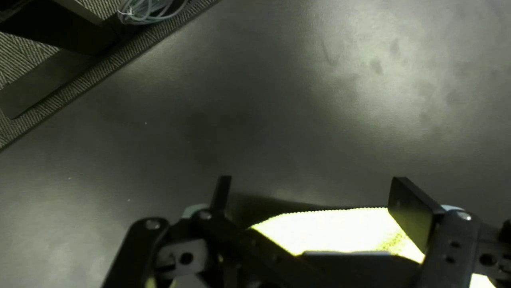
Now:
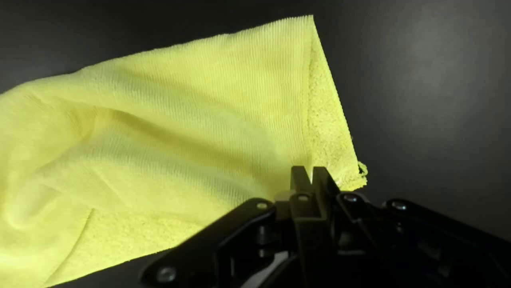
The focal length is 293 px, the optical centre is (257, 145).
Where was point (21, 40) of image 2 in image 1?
out of view
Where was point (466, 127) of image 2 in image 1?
out of view
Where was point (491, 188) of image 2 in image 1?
out of view
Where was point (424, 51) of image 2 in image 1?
out of view
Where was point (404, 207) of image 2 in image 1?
on the gripper
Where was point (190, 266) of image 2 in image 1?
on the gripper
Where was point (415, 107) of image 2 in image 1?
out of view
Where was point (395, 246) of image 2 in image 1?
on the gripper
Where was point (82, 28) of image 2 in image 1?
out of view
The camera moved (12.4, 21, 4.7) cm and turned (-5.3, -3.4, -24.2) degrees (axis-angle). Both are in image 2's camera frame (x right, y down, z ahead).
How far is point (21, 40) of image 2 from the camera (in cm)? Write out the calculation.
Match in image 1: out of view, so can't triangulate
Estimated depth ≈ 20.7 cm
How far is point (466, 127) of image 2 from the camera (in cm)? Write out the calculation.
Match in image 1: out of view, so can't triangulate
Estimated depth ≈ 22.8 cm
